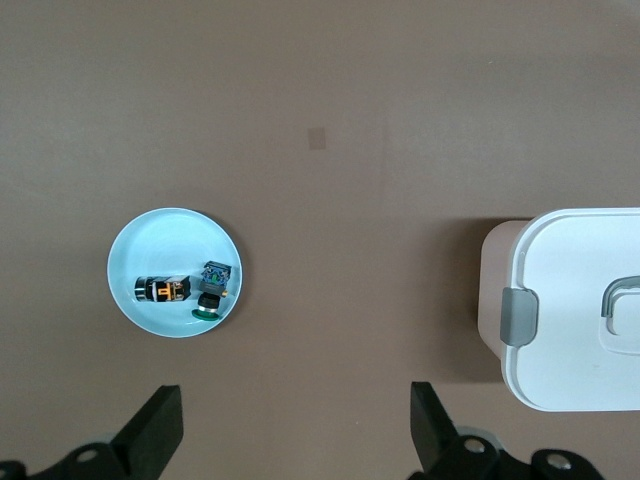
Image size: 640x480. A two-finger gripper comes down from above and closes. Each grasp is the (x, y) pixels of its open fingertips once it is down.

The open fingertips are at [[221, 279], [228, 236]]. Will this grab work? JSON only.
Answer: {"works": false, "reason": "too_narrow"}

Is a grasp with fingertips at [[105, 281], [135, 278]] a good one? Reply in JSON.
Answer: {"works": true}

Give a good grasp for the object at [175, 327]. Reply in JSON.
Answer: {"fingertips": [[196, 282], [249, 285]]}

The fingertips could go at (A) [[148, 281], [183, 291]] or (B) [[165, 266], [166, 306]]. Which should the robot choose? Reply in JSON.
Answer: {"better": "B", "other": "too_narrow"}

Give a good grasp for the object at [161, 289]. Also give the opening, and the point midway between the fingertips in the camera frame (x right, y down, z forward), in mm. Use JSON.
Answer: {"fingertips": [[165, 268], [166, 303]], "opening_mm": 51, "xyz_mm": [-223, 59, 547]}

